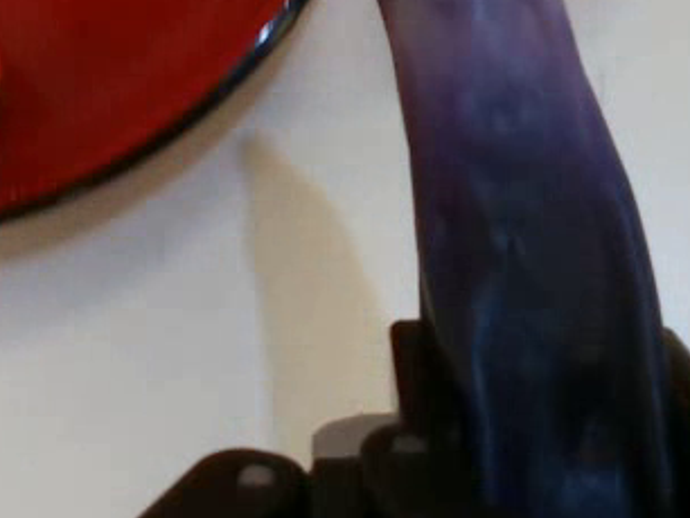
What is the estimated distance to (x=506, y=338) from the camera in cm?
15.2

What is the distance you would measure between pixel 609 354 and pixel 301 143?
0.208 metres

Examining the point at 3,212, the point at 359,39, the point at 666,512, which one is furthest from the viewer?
the point at 359,39

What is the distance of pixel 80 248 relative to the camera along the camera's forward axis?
35.0 centimetres

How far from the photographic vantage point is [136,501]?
1.111ft

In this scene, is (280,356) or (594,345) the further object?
(280,356)

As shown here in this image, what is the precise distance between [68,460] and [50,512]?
1.3 centimetres

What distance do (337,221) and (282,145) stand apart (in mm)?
25

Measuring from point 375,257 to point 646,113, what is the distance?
0.257ft

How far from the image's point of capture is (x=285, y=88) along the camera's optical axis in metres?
0.355

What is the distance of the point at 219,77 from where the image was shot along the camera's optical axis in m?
0.314

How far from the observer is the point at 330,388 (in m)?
0.341

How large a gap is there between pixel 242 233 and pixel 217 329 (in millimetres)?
26

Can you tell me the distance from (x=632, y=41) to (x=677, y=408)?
213 mm

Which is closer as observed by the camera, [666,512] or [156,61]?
[666,512]

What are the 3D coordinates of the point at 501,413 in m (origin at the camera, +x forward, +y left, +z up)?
(0.152, -0.017, -0.017)

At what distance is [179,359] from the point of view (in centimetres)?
34.4

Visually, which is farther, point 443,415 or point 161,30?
point 161,30

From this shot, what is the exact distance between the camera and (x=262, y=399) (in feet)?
1.120

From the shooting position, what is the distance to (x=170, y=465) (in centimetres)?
34.0

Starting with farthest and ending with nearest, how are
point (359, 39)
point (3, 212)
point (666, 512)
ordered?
point (359, 39), point (3, 212), point (666, 512)

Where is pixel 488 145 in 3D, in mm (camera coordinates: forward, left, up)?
(153, -16, 13)

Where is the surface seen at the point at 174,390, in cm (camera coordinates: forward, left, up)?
(34.3, 4.3, -3.3)
